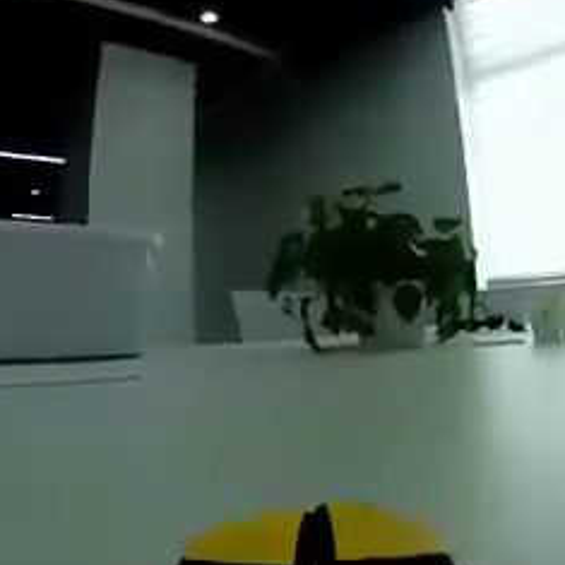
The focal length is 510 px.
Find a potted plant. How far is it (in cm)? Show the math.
Pixel: (383, 275)
Edge pixels: (272, 265), (474, 265)
Size in pixels = 474 - 272 = 202 px
Actual size ≈ 38.8 cm
Distance from the camera = focal length * actual size / size in pixels = 510 * 38.8 / 202 = 98.0 cm
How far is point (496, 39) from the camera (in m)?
2.477
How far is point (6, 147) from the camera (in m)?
4.420
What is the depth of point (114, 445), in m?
0.277
